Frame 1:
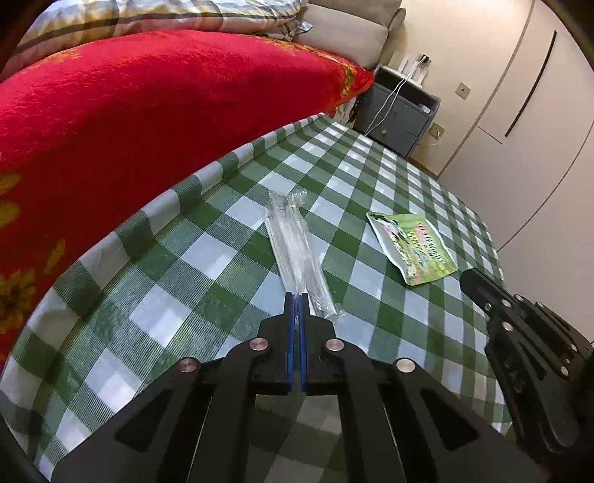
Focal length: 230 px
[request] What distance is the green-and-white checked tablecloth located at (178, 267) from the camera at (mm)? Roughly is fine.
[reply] 143 millimeters
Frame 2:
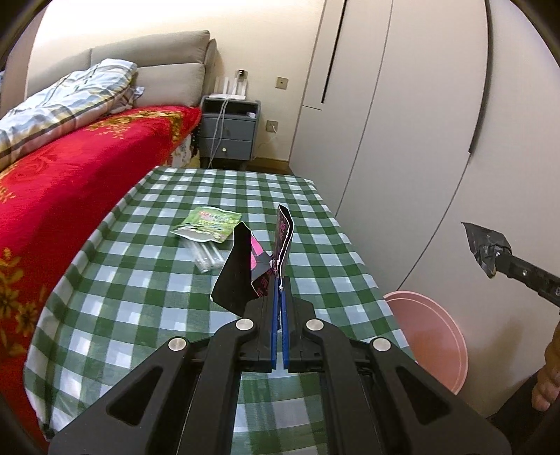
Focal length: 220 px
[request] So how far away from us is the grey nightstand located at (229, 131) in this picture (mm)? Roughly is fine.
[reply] 1117 millimeters
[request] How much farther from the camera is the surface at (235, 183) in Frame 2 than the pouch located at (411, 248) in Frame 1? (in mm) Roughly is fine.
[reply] 305 millimeters
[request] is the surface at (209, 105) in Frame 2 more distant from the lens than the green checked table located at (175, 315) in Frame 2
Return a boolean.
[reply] True
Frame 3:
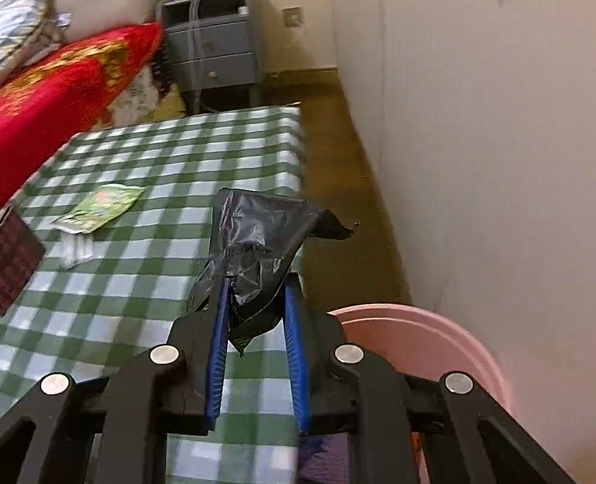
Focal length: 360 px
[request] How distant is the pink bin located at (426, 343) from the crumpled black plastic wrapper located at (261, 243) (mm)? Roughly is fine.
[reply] 299 millimeters
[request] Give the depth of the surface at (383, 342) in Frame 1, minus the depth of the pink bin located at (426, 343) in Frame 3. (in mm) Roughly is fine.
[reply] -203 millimeters
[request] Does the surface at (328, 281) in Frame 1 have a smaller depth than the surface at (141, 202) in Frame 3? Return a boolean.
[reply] True
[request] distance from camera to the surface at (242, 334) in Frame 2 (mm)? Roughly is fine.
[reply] 70 millimeters
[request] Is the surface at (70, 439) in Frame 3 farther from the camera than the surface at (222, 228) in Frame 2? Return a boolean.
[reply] False
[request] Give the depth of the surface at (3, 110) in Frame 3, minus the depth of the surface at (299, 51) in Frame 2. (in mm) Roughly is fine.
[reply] -610 millimeters
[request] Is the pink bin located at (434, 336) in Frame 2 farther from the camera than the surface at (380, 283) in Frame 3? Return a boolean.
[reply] False
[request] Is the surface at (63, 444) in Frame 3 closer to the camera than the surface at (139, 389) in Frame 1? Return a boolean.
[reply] True
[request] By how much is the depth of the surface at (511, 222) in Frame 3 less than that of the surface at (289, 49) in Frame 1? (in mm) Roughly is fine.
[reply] 61 millimeters
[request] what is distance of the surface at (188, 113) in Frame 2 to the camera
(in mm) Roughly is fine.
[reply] 895 millimeters
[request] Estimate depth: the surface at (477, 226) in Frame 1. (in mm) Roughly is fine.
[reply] 387 millimeters
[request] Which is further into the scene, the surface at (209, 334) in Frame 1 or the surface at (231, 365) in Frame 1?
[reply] The surface at (209, 334) in Frame 1
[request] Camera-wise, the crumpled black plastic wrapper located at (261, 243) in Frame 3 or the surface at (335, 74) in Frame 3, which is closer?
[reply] The crumpled black plastic wrapper located at (261, 243) in Frame 3
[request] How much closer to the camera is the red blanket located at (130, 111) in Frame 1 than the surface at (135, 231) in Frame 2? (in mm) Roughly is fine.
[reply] 223 millimeters
